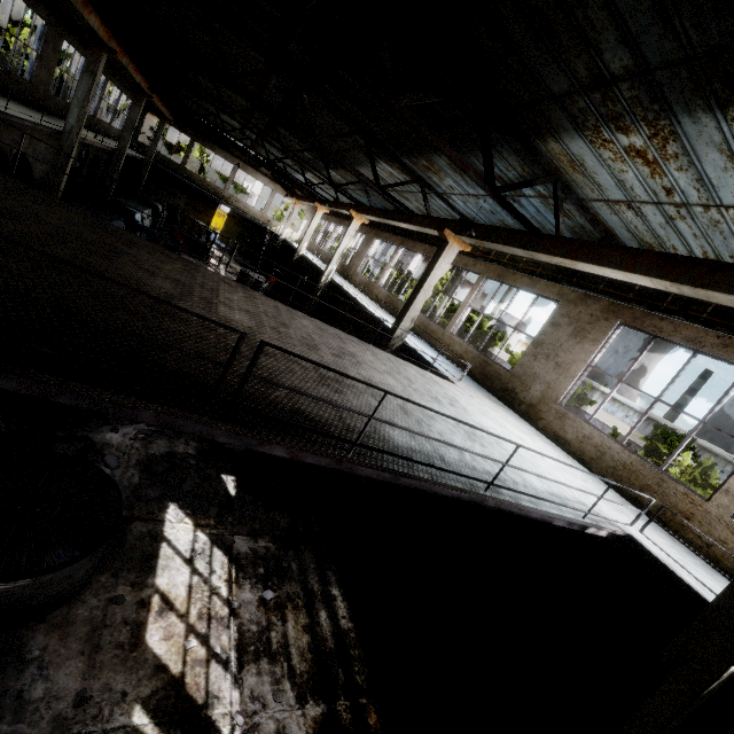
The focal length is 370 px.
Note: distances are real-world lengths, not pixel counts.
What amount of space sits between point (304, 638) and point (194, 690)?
1793 mm

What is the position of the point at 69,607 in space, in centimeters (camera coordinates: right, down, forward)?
(-379, 306, 468)

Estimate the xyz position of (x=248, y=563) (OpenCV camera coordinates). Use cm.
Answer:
(-213, 354, 660)

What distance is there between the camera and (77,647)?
4.38 metres

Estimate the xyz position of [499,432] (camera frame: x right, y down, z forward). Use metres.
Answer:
(2.66, 1.32, 7.37)

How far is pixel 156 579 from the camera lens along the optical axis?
18.1 ft

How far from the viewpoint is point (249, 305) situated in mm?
5934

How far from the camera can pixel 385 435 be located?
406 centimetres

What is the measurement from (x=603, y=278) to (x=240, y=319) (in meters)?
10.0

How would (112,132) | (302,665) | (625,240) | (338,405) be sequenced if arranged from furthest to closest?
(112,132), (625,240), (302,665), (338,405)

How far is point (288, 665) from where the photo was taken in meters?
5.43

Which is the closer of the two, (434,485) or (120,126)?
(434,485)

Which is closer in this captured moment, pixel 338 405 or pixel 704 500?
pixel 338 405

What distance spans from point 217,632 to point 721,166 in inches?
409

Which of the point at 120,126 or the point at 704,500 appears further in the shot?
the point at 120,126

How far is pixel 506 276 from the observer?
44.2 ft

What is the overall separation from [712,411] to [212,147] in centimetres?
4118

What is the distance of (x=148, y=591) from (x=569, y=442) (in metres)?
9.51

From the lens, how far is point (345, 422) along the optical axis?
3791 millimetres

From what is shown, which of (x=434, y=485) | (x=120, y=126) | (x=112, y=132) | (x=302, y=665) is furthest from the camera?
(x=120, y=126)

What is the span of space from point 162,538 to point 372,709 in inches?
166

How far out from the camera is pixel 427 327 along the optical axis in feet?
53.7

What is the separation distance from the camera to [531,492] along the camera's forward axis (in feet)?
16.4
